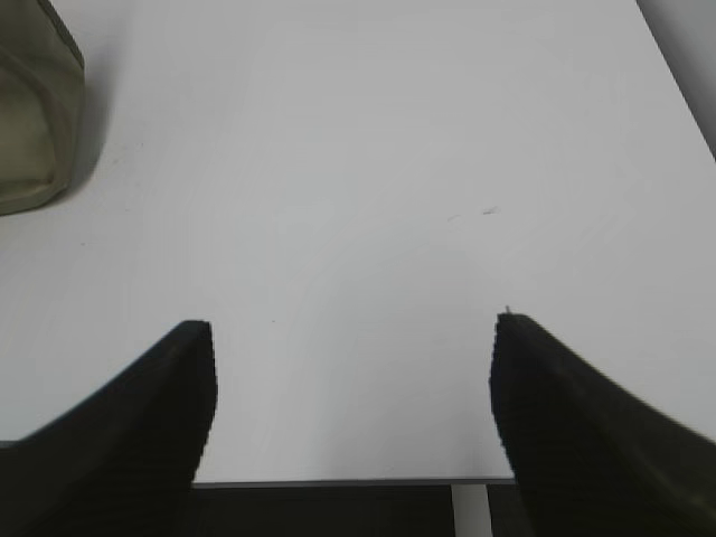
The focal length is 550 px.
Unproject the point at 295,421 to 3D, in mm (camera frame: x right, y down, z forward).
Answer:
(-35, 94, 300)

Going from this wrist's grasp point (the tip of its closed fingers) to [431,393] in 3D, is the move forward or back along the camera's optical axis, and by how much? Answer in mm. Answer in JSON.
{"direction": "forward", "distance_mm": 178}

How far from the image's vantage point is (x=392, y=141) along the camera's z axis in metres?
0.41

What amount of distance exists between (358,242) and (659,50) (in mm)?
296

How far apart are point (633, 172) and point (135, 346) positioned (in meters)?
0.34

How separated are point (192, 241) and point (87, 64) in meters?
0.22

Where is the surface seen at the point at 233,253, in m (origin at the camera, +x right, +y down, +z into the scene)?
(-0.085, 0.003, 0.365)

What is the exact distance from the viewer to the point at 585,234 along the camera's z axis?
34.9 centimetres

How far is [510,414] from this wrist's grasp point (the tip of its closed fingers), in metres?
0.03

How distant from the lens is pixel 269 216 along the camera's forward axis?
1.244 feet

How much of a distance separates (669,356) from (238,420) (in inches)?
9.35

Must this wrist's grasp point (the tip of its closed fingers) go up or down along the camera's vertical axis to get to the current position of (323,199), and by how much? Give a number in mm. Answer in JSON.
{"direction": "up", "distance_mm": 59}

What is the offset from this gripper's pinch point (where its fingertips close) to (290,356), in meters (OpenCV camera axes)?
(-0.040, 0.038, 0.200)

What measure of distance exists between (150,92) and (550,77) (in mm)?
325

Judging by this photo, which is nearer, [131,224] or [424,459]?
[424,459]

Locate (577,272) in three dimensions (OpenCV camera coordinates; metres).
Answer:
(0.132, 0.015, 0.334)

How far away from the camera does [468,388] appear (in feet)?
0.98

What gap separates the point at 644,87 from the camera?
0.42m

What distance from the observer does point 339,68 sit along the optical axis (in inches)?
17.93

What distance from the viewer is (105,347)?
33.6 centimetres

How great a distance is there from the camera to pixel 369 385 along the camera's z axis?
307 millimetres

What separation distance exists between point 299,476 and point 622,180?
0.28 m

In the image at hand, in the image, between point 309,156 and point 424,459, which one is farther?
point 309,156

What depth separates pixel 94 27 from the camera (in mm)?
508
